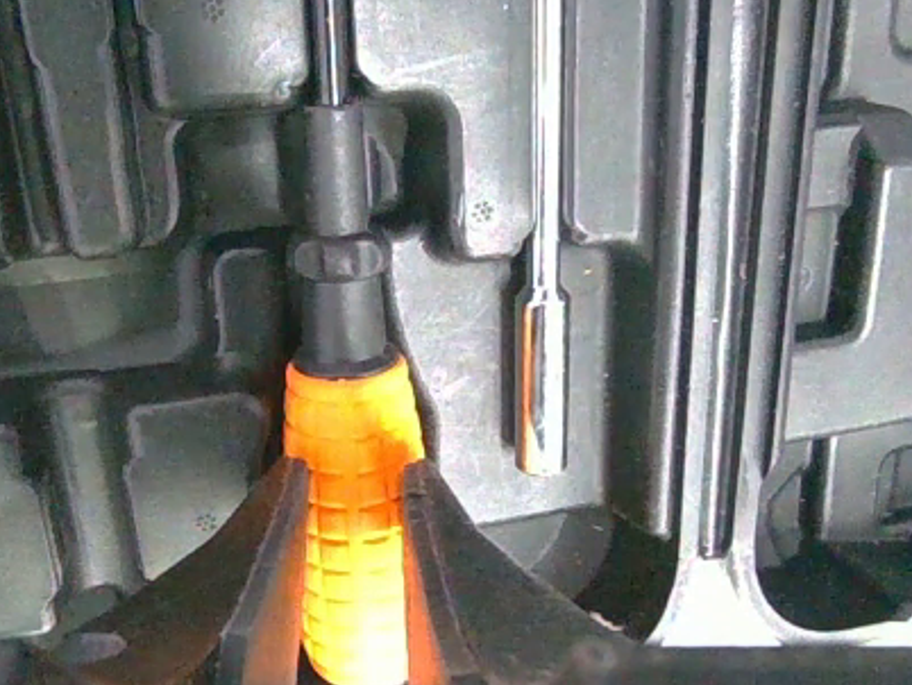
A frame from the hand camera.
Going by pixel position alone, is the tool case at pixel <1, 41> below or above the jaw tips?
above
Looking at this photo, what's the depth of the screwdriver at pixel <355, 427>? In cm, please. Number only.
14
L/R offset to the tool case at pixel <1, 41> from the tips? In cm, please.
left 5
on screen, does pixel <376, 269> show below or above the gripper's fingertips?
above
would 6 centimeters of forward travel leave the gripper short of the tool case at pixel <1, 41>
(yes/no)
no
